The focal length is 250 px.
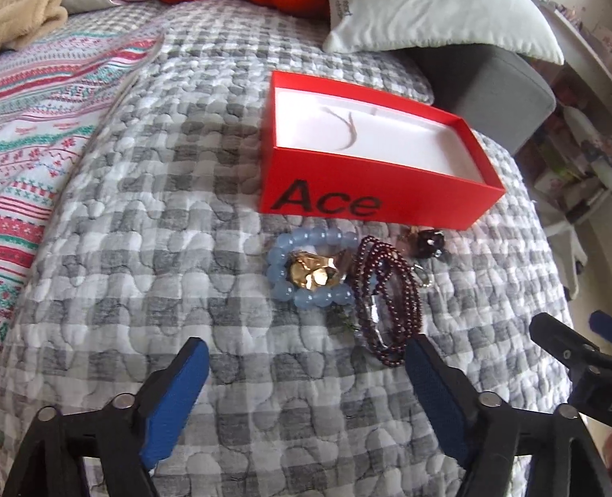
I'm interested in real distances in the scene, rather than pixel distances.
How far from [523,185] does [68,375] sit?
20.31 inches

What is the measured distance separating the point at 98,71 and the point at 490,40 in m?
0.558

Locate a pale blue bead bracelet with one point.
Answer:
[308,297]

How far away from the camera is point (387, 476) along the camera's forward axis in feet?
0.402

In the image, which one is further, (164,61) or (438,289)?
(164,61)

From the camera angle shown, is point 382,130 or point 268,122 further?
point 382,130

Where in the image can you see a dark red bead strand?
(388, 303)

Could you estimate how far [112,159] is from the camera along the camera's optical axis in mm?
186

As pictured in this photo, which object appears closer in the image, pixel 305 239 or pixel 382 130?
pixel 305 239

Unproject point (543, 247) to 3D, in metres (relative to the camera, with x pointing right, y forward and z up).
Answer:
(0.287, 0.274, 0.003)

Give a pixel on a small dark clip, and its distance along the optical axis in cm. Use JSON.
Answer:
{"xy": [427, 243], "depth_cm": 19.8}

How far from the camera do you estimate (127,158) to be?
0.189 m

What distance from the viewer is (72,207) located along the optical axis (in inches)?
6.42

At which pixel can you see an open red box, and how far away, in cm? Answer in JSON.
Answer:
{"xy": [372, 204], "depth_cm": 19.6}

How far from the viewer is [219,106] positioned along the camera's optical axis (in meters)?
0.239

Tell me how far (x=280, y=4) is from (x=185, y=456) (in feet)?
2.256

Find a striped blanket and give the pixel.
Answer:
(34, 118)

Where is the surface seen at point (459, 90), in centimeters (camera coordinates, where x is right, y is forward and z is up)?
(23.3, 36.4, 24.4)

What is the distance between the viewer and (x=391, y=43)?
361mm

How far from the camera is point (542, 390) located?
171 millimetres

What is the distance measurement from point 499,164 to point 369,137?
245 mm

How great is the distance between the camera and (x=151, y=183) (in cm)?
18.2
